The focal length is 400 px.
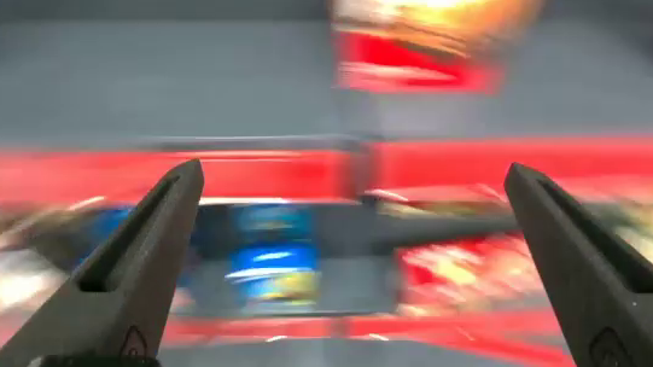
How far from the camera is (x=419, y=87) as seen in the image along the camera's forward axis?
11.86 inches

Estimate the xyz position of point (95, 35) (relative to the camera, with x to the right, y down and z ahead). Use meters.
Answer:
(-0.198, -0.127, 0.341)

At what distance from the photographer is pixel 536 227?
0.106 meters

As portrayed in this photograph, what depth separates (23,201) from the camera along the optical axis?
0.288 meters

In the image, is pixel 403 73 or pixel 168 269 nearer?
pixel 168 269

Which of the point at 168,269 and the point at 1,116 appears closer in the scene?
the point at 168,269

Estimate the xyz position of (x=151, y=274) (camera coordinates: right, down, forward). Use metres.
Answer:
(-0.039, 0.020, 0.087)

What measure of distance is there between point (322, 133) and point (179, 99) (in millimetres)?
116

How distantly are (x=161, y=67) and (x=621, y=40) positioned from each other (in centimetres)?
38.3

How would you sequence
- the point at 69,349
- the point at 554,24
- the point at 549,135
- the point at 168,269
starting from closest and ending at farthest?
the point at 69,349, the point at 168,269, the point at 549,135, the point at 554,24

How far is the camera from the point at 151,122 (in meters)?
0.292

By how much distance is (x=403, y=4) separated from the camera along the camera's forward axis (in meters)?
0.265

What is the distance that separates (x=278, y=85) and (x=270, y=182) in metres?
0.084

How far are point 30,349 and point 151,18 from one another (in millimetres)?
356

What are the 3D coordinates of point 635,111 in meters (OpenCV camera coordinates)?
(0.224, -0.052, 0.284)

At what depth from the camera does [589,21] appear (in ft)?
1.128

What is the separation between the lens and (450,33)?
271mm

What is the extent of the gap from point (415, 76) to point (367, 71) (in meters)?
0.036

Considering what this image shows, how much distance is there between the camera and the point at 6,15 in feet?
1.152

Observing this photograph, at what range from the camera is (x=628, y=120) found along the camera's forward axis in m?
0.280

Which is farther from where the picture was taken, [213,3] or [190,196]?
[213,3]

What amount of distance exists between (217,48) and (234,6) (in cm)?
6.0

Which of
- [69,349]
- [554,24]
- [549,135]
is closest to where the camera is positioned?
[69,349]
